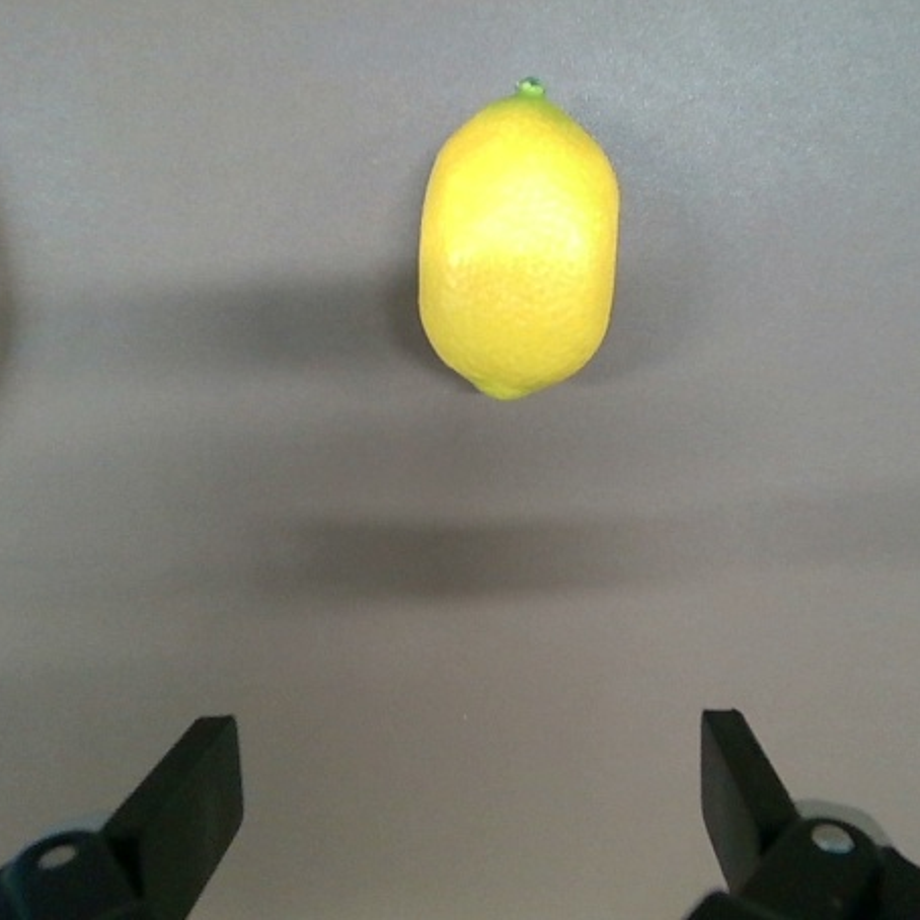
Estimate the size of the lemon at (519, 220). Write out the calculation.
Actual size ≈ 9.4 cm
Edges: (507, 398), (530, 79)
Size in the image = √((530 − 507)² + (398 − 79)²) = 320 px
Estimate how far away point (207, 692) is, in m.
0.32
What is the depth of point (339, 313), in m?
0.27
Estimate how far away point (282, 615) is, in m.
0.31
